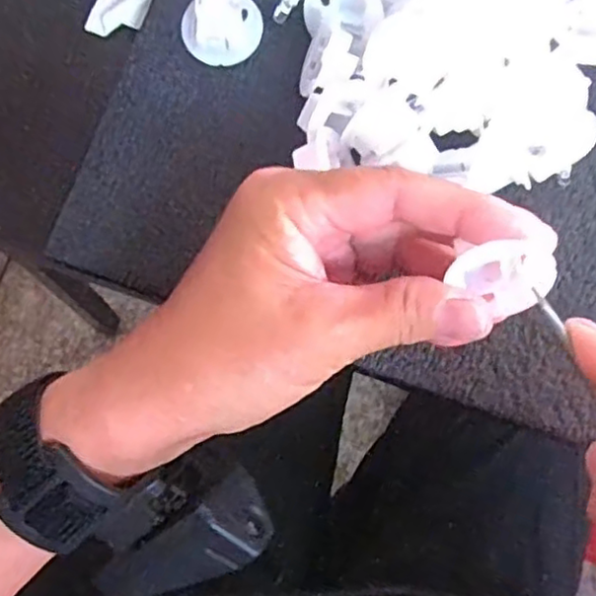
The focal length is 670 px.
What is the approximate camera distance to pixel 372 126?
0.872 ft

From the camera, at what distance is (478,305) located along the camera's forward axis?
0.210 metres

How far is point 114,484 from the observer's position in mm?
221

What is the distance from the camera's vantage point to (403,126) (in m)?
0.268

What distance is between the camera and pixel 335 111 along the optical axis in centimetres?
26.2

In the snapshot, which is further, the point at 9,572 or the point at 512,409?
the point at 512,409

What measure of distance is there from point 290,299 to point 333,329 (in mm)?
16

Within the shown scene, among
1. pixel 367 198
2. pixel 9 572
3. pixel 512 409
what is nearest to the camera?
pixel 367 198

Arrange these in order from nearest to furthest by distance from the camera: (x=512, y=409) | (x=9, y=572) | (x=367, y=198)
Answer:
(x=367, y=198) → (x=9, y=572) → (x=512, y=409)

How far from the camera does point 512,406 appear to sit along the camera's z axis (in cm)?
25.9

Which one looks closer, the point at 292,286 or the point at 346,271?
the point at 292,286

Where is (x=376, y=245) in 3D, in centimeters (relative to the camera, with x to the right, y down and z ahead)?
(2.7, -1.8, 23.1)

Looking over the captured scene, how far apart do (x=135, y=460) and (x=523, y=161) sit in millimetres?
187

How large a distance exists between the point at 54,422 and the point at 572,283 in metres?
0.201

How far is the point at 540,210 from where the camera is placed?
27.7 cm

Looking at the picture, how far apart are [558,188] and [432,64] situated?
7.2cm

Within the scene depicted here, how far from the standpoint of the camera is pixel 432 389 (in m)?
0.261

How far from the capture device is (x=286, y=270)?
0.204 metres

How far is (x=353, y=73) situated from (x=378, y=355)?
109 mm

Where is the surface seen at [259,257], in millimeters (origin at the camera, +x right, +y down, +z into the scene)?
(-12, -12, 203)

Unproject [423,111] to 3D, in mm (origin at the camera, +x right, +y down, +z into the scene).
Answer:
(49, -73, 269)

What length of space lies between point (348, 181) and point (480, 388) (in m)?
0.106

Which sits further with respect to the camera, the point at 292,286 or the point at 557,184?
the point at 557,184
